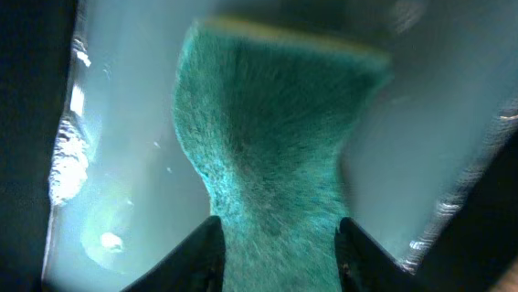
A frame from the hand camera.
**Before grasping the green sponge, what lateral and vertical alignment move is needed in centimeters?**
0.1 centimeters to the right, 4.2 centimeters up.

**what's the forward distance to the green sponge from the fingertips along the approach axis
Give it in centimeters.**
2.3 centimeters.

